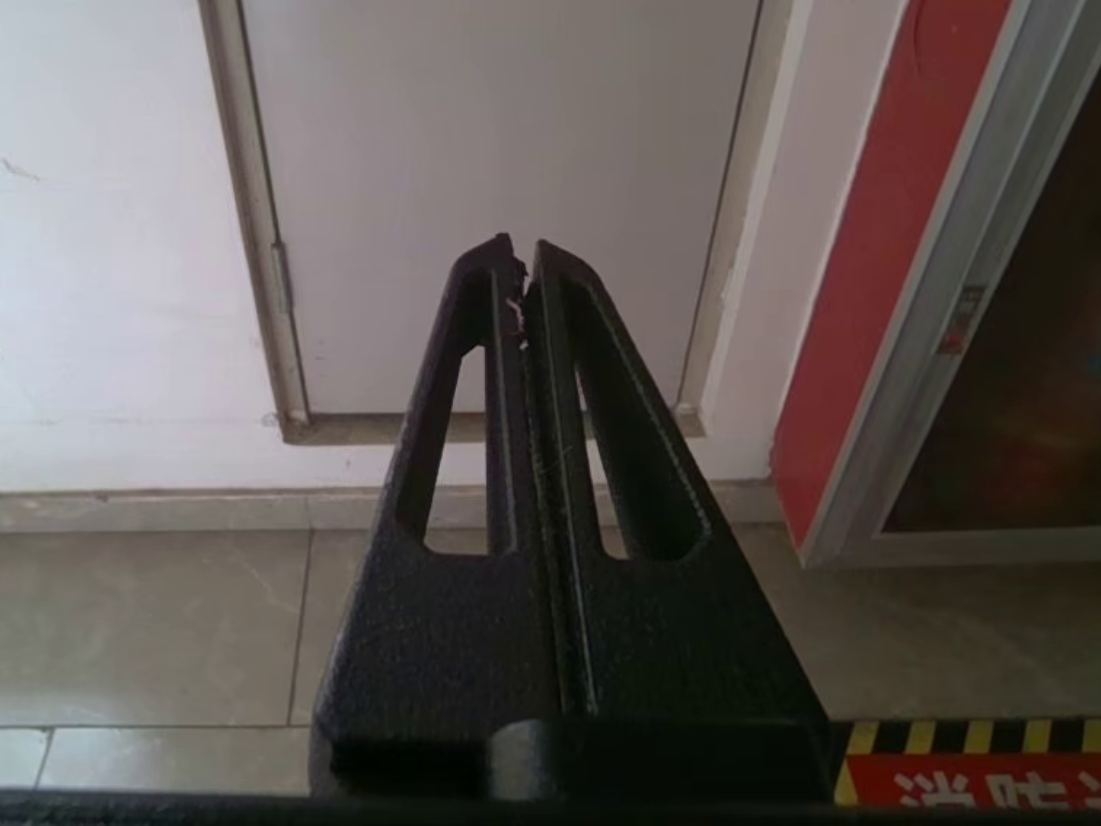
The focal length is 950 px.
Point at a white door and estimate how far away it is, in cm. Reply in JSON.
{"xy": [494, 70], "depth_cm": 96.4}
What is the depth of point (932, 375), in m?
0.930
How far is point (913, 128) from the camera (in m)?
0.865
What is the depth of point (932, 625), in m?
1.234
